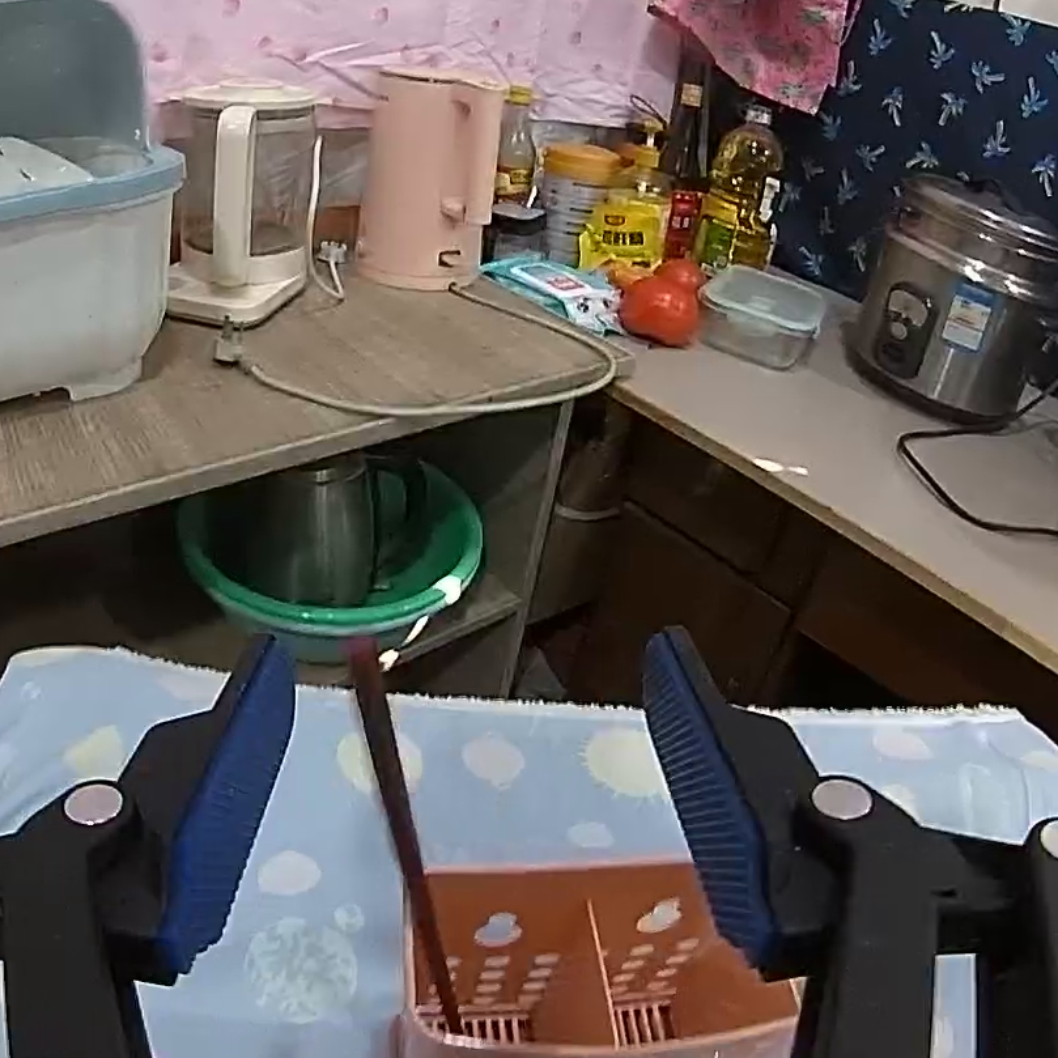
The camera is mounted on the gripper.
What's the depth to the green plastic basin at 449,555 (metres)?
0.888
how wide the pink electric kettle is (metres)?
0.142
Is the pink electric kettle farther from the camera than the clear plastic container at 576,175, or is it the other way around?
clear plastic container
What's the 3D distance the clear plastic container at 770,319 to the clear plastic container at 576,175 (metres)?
0.325
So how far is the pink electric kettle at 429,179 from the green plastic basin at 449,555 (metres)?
0.412
